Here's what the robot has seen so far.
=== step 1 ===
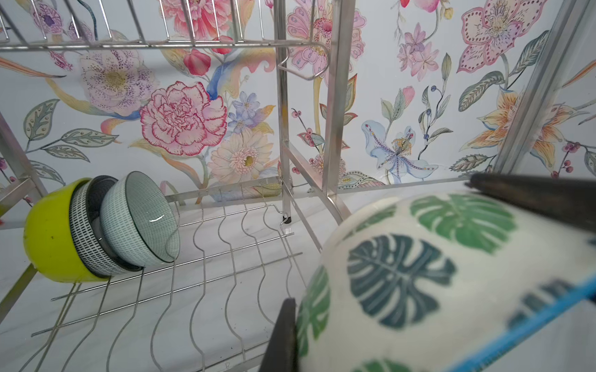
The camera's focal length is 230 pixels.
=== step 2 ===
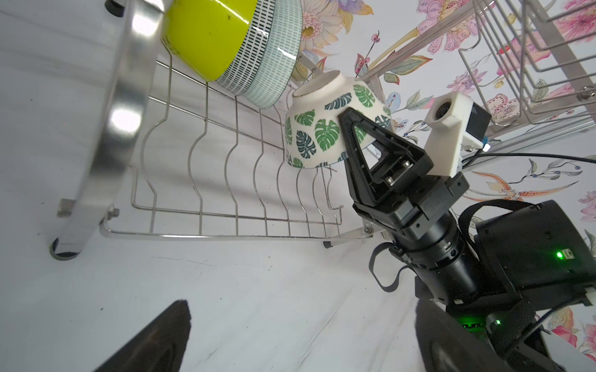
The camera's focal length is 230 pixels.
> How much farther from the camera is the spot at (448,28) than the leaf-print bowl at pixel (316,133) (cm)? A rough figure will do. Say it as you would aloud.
Ten centimetres.
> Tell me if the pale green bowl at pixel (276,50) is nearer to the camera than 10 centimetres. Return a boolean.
False
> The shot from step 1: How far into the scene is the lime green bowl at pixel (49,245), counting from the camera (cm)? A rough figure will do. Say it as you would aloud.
Twenty-three centimetres.
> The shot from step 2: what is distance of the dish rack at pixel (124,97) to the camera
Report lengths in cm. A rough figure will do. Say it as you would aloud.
Nine centimetres.
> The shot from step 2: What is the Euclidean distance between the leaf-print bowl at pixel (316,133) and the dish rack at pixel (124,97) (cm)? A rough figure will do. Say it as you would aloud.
Fifteen centimetres.
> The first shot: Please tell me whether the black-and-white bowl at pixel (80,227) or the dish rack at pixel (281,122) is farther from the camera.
The dish rack.
